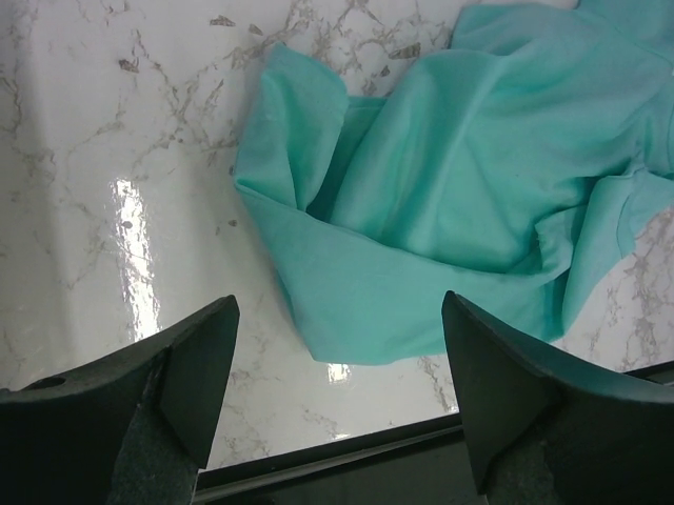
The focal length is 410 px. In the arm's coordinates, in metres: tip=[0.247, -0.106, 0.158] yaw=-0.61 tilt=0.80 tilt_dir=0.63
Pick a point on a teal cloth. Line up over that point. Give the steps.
Teal cloth: pixel (509, 173)
Where the gripper would land: (283, 261)
Offset right in the picture ≈ 0.176 m
Offset up in the picture ≈ 0.056 m
Picture right, in the arm's axes = (cos(yaw), sin(yaw)) = (cos(-0.61), sin(-0.61)) = (0.820, -0.573)
Picture up, in the arm's axes = (-sin(yaw), cos(yaw)) = (0.573, 0.820)
Move = offset right · picture right + offset up · picture up = 0.176 · (0.820, -0.573) + 0.056 · (0.573, 0.820) = (0.176, -0.055) m
New position = tip + move = (0.247, -0.106) + (0.176, -0.055) = (0.423, -0.161) m
Distance to move = √(0.176² + (-0.055)²) = 0.184 m
Already lined up (within 0.02 m)? 0.184 ≥ 0.02, so no
